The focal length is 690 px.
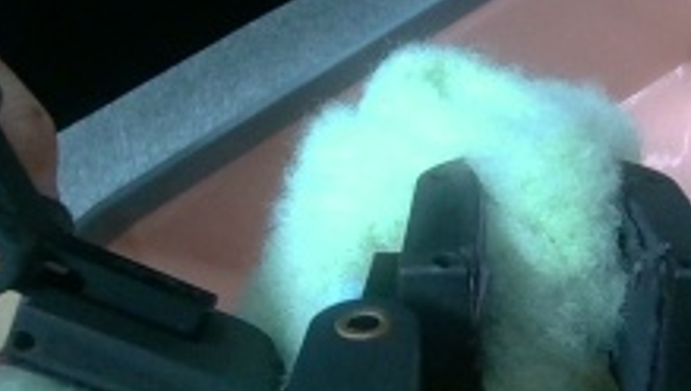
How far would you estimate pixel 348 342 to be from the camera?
68 millimetres

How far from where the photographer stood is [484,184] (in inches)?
3.56

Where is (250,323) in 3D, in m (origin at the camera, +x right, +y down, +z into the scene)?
(-0.013, 0.018, 0.101)

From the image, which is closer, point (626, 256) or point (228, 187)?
point (626, 256)

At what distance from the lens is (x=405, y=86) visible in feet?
0.323

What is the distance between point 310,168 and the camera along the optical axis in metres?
0.100

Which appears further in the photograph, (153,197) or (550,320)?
(153,197)

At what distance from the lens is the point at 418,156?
9.5cm

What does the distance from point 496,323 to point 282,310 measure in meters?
0.029

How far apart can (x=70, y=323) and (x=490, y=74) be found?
6.6 cm

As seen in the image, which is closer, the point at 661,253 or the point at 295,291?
the point at 661,253

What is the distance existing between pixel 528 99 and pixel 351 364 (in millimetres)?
50

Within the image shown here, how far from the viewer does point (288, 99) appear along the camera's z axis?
8.59 inches

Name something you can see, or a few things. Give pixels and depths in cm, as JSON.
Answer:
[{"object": "green cloth", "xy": [468, 143], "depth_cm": 9.3}]

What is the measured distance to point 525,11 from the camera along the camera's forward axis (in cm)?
21.9

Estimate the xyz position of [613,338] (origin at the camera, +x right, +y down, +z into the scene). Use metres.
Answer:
(0.034, 0.018, 0.084)

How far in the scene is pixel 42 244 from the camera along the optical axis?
10.6 centimetres
